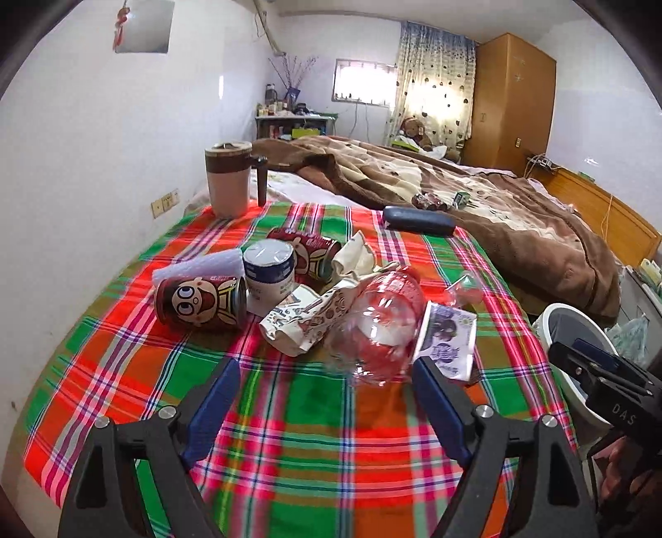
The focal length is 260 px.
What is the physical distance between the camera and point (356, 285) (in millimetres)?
220

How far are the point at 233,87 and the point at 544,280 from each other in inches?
89.08

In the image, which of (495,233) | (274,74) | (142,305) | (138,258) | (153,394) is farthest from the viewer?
(274,74)

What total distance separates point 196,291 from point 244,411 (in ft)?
0.360

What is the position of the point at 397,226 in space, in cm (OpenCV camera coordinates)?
(12.4, -11.3, 43.2)

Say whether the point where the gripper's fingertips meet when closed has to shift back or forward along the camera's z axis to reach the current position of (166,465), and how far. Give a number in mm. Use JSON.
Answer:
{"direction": "back", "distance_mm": 86}

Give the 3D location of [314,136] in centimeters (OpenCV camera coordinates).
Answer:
(-9.6, -107.8, 154.8)

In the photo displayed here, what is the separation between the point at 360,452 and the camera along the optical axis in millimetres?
152

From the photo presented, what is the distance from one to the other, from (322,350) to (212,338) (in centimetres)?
10.5

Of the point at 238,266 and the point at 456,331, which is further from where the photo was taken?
the point at 238,266

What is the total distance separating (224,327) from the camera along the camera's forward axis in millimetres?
216

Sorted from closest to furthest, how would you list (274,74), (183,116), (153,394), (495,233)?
(153,394), (495,233), (183,116), (274,74)

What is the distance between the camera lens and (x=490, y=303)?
28.9 cm

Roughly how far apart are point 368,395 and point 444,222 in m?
0.377

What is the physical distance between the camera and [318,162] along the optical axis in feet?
2.791

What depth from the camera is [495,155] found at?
1545mm

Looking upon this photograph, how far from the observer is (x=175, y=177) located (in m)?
1.183

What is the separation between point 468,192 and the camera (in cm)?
106.7

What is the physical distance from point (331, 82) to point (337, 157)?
189.9cm

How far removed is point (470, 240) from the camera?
435mm

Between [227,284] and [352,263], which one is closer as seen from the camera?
[227,284]

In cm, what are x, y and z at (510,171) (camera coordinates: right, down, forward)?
(150.2, -97.4, 152.2)

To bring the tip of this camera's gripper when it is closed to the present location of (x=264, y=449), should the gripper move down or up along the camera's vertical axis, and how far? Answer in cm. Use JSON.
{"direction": "down", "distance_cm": 7.6}

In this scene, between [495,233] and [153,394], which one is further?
[495,233]

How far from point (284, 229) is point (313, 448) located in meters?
0.237

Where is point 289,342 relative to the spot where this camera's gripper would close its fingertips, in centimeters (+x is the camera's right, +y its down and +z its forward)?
(-3.0, 0.5, 6.2)

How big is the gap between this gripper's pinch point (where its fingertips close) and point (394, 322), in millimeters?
78
